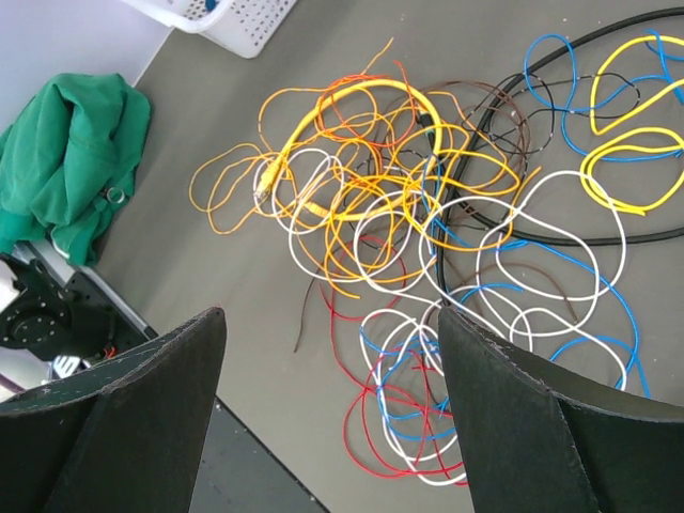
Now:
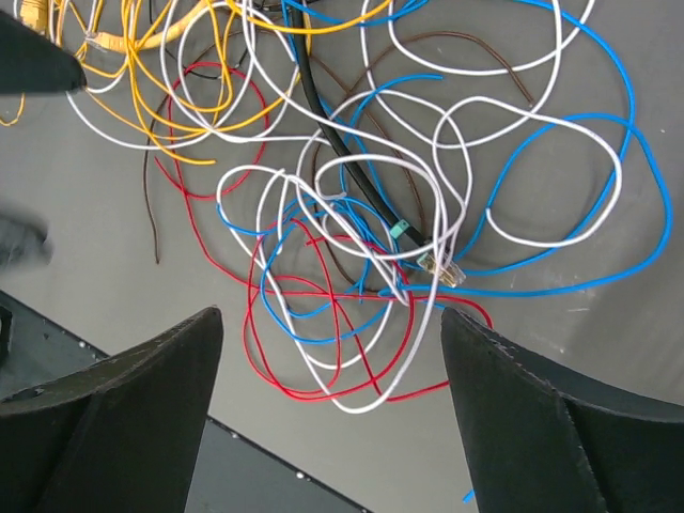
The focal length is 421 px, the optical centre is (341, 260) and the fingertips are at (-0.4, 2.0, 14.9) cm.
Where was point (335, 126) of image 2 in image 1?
[451, 300]
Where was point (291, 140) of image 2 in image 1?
[418, 300]
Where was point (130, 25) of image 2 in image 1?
[335, 204]
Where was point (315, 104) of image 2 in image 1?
[441, 283]
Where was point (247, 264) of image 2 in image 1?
[364, 370]
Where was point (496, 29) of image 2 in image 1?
[559, 272]
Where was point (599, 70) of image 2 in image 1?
[619, 314]
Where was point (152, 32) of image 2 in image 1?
[347, 212]
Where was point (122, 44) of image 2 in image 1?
[325, 213]
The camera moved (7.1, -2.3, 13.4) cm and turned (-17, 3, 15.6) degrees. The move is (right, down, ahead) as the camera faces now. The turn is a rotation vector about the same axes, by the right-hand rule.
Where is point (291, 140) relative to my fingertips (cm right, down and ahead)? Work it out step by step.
In image 1: (418, 300)
Lens distortion: small
Without the rotation = (418, 300) rotated by (17, -3, -15.6) degrees = (388, 156)
Parallax in x = 388 - 291 = 97 px
Pixels from centre = 388 - 341 = 47 px
Depth = (focal length × move right - pixels from centre × move ahead) / parallax = (421 × 7.1 - 47 × 13.4) / 97 = (2989.1 - 629.8) / 97 = 2359.3 / 97 = 24.3 cm
Right of the camera = (x - centre x) × depth / focal length = (291 - 341) × 24.3 / 421 = -2.9 cm
Down from the camera = (y - centre y) × depth / focal length = (140 - 260) × 24.3 / 421 = -6.9 cm
Offset = (right, down, depth) - fingertips = (-2.9, -6.9, 24.3) - (-0.4, 2.0, 14.9) = (-2.5, -8.9, 9.4) cm
Would the fingertips close on that exact spot? no
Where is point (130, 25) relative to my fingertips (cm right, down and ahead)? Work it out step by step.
In image 1: (335, 204)
Lens distortion: small
Without the rotation = (335, 204) rotated by (17, -3, -15.6) degrees = (277, 76)
Parallax in x = 277 - 130 = 147 px
Pixels from centre = 277 - 341 = -64 px
Depth = (focal length × move right - pixels from centre × move ahead) / parallax = (421 × 7.1 - (-64) × 13.4) / 147 = (2989.1 - (-857.6)) / 147 = 3846.7 / 147 = 26.2 cm
Right of the camera ≈ -13.4 cm
Down from the camera ≈ -14.9 cm
Offset = (right, down, depth) - fingertips = (-13.4, -14.9, 26.2) - (-0.4, 2.0, 14.9) = (-13.0, -16.9, 11.3) cm
Would the fingertips close on that exact spot? no
